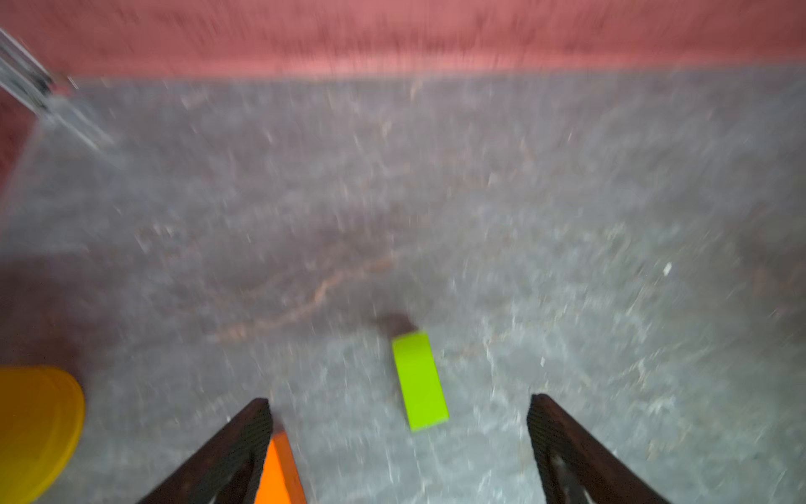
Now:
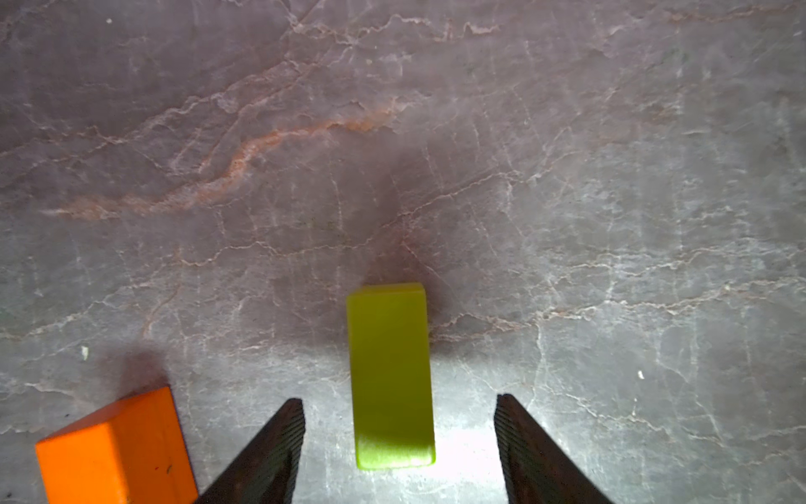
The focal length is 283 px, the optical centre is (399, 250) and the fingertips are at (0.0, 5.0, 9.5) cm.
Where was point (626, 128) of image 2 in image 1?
[496, 247]
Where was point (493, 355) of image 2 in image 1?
[467, 368]
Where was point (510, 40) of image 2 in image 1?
[438, 220]
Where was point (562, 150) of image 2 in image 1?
[472, 261]
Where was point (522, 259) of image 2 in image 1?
[468, 314]
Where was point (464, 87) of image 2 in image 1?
[422, 241]
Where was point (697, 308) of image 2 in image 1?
[556, 322]
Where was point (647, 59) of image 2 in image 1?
[496, 219]
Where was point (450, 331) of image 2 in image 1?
[442, 360]
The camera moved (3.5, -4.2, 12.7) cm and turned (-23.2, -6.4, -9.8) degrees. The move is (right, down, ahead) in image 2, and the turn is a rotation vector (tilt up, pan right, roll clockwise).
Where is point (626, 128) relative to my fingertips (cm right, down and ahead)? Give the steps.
In image 1: (496, 247)
Lens distortion: small
Without the rotation = (496, 247) rotated by (23.2, 6.4, 9.8) degrees = (552, 145)
Parallax in x = 552 - 626 = -74 px
Pixels from centre = 552 - 399 = 153 px
Depth = (focal length · move right - pixels from centre · move ahead) / parallax = (283 · 3.5 - 153 · 12.7) / (-74) = (990.5 - 1943.1) / (-74) = -952.6 / (-74) = 12.9 cm
Right of the camera ≈ 10.4 cm
Down from the camera ≈ -5.2 cm
From the fingertips = (right, down, depth) - fingertips = (10.4, -5.2, 12.9) - (0.0, 5.0, 9.5) = (10.4, -10.2, 3.4) cm
Between the fingers? no
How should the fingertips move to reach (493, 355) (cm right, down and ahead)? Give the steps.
In image 1: (467, 368)
Lens distortion: small
Without the rotation = (467, 368) rotated by (23.2, 6.4, 9.8) degrees = (484, 261)
Parallax in y = 261 - 355 = -94 px
Pixels from centre = 261 - 250 = 11 px
Depth = (focal length · move down - pixels from centre · move ahead) / parallax = (283 · (-4.2) - 11 · 12.7) / (-94) = (-1188.6 - 139.7) / (-94) = -1328.3 / (-94) = 14.1 cm
Right of the camera ≈ 4.7 cm
Down from the camera ≈ 4.9 cm
From the fingertips = (right, down, depth) - fingertips = (4.7, 4.9, 14.1) - (0.0, 5.0, 9.5) = (4.7, -0.1, 4.6) cm
Between the fingers? no
